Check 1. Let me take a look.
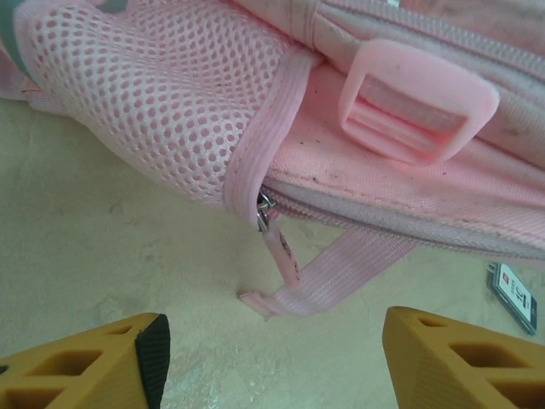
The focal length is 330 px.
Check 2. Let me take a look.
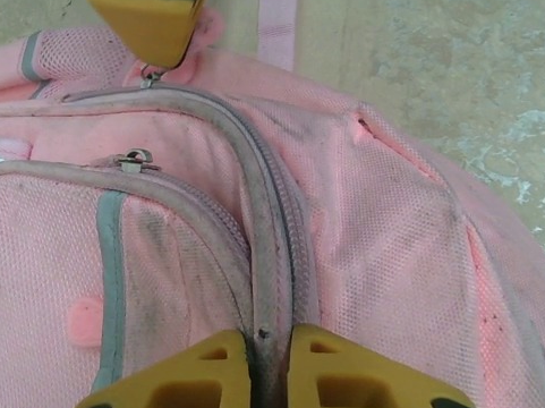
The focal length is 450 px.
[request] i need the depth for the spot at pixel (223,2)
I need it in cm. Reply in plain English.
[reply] Estimated at 29.2 centimetres.
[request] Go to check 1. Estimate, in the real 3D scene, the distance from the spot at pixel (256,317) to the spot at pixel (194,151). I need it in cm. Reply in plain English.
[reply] Straight line: 15.4 centimetres.
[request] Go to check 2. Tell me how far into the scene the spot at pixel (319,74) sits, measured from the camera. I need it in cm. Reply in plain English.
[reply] It's 25.6 centimetres away.
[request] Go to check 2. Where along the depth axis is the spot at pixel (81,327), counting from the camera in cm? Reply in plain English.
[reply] 13.7 centimetres or so.
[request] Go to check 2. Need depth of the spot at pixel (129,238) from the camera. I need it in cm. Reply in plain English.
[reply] Its depth is about 13.0 centimetres.
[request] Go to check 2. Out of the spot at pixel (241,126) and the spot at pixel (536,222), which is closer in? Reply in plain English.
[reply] Should be the spot at pixel (241,126).
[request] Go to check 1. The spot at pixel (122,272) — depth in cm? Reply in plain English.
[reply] I'd estimate 18.2 centimetres.
